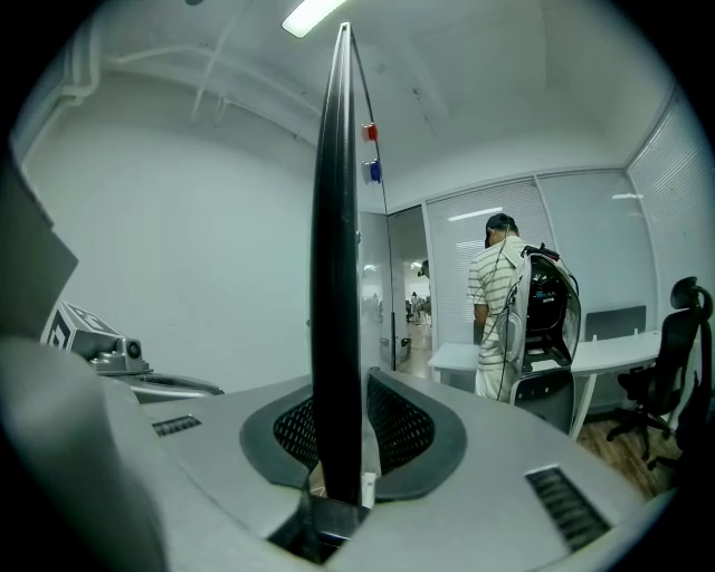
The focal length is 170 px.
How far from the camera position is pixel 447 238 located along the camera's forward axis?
5.475 ft

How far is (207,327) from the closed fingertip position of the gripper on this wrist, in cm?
158.0

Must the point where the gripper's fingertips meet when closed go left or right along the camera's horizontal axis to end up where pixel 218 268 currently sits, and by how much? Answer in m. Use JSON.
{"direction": "left", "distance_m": 1.176}

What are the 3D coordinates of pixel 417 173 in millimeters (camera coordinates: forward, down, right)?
(1839, -1401, 738)

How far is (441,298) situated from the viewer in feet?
5.63

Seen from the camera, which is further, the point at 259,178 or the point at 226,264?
the point at 259,178

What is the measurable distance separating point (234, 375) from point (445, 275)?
89.07 inches

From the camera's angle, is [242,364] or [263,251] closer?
[242,364]

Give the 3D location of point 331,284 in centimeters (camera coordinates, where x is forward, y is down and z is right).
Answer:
(6.6, 0.0, -1.1)

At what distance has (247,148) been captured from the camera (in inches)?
53.18

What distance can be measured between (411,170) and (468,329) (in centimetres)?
200.9

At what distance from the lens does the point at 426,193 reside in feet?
5.88

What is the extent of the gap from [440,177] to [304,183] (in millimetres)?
1660

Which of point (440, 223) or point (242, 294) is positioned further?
point (440, 223)

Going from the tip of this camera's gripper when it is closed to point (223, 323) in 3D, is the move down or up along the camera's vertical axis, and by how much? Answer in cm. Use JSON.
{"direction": "down", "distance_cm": 26.9}

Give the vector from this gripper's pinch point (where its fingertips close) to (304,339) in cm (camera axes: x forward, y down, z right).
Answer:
(162.3, 52.9, -57.5)

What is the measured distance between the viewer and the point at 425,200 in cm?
177.6

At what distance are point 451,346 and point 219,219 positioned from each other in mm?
2471

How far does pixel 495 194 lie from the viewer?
1303mm

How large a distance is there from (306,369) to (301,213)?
5.795 ft

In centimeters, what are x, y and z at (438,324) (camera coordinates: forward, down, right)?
(173.1, 43.4, 87.8)

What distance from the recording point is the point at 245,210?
4.506ft

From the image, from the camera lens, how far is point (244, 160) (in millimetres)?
1337

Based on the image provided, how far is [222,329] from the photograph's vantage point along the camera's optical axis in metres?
1.17

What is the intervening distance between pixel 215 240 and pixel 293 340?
47.02 inches
